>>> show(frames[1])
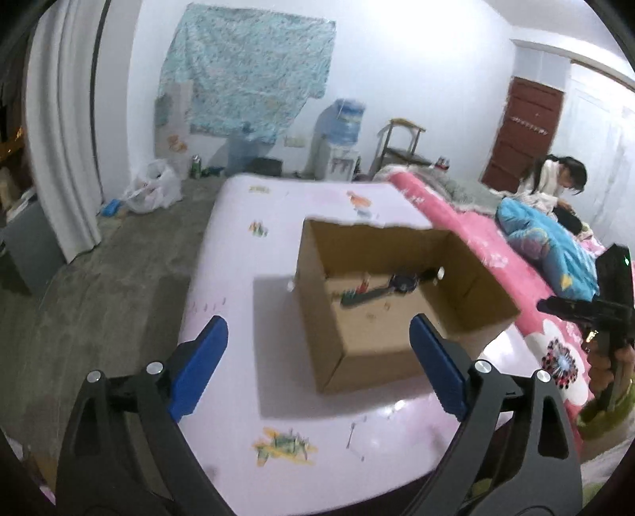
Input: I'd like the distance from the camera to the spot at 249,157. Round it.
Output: roughly 181 centimeters
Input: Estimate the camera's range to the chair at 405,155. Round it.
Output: roughly 201 centimeters
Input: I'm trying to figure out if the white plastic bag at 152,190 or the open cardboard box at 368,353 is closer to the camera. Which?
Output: the open cardboard box
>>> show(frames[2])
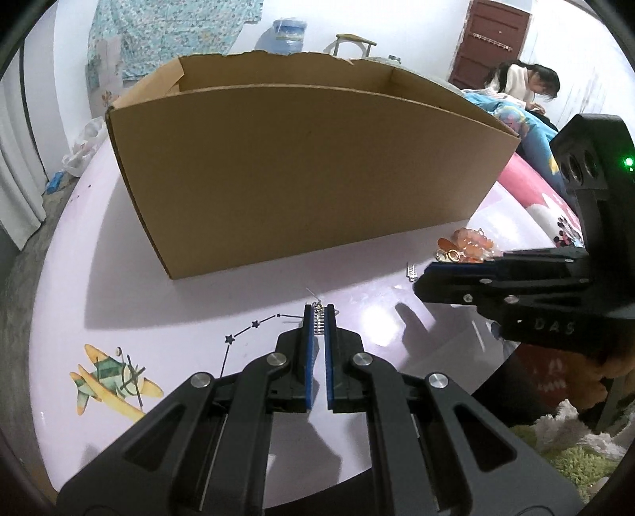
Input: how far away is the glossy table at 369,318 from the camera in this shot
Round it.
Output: roughly 15 centimeters
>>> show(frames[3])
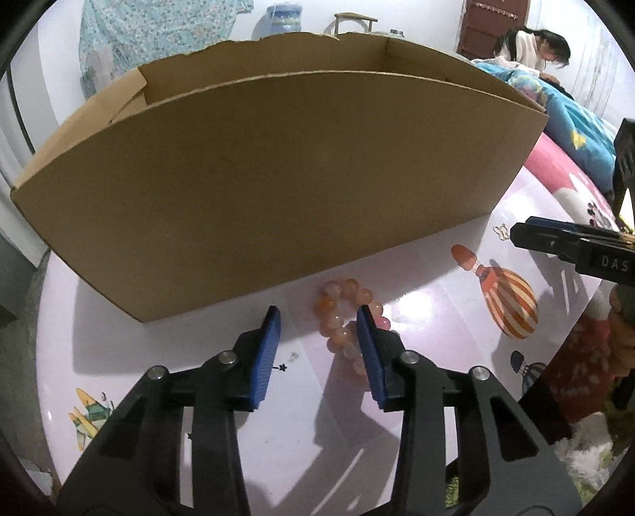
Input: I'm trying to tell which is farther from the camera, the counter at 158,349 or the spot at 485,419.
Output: the counter at 158,349
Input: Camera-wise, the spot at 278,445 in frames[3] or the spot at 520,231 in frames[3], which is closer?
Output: the spot at 278,445 in frames[3]
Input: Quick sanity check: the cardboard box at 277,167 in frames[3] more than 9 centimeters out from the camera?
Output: no
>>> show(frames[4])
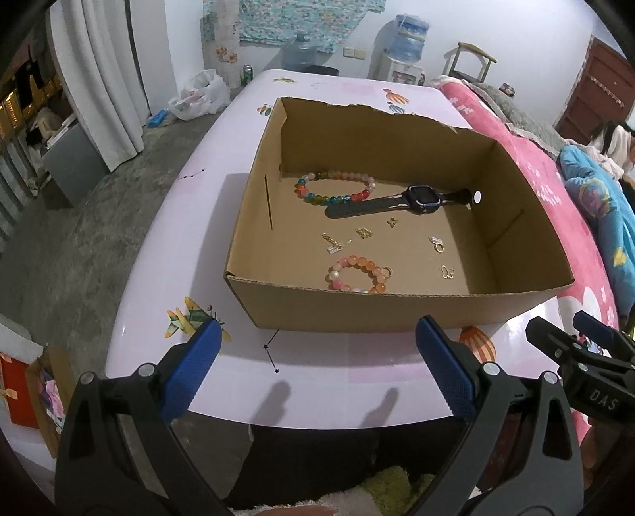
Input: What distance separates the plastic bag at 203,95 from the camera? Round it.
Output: roughly 115 centimeters
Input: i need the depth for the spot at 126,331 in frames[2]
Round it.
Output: roughly 11 centimeters
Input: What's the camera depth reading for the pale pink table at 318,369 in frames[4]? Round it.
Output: roughly 20 centimeters
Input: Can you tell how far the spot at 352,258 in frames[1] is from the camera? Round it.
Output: roughly 42 centimeters
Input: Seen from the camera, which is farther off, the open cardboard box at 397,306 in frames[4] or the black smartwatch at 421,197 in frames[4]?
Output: the black smartwatch
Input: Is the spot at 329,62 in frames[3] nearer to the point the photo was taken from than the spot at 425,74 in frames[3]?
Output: no
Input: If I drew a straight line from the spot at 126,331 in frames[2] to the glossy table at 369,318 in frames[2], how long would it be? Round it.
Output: roughly 15 centimeters
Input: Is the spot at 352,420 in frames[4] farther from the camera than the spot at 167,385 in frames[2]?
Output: yes
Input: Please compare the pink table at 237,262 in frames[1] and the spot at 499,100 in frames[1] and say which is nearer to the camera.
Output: the pink table at 237,262 in frames[1]
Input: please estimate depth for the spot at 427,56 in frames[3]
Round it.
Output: roughly 17 centimeters
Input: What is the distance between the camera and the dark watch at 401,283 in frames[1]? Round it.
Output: roughly 43 centimeters
